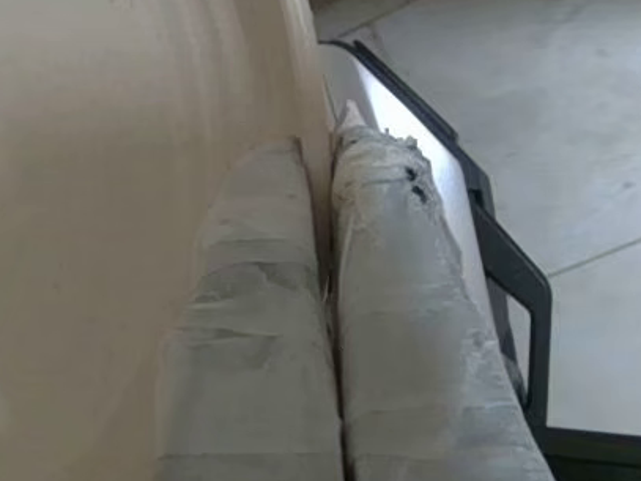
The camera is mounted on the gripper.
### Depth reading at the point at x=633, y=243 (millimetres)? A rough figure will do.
roughly 1081 mm

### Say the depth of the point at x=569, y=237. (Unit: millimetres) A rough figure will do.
roughly 1095 mm

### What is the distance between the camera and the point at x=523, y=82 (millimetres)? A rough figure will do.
roughly 1088 mm

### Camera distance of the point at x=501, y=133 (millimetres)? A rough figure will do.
roughly 1099 mm

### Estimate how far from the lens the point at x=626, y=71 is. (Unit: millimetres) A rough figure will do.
roughly 1062 mm

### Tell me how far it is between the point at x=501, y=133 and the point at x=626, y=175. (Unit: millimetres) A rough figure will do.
roughly 134 mm

